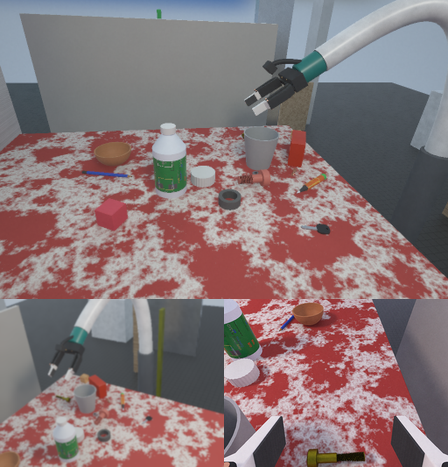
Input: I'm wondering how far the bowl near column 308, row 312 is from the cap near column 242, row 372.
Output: Roughly 27.6 centimeters in a straight line.
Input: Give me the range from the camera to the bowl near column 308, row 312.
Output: 43.8 centimeters.
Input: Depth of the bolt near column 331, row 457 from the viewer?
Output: The camera is 17.9 centimeters from the bolt near column 331, row 457.
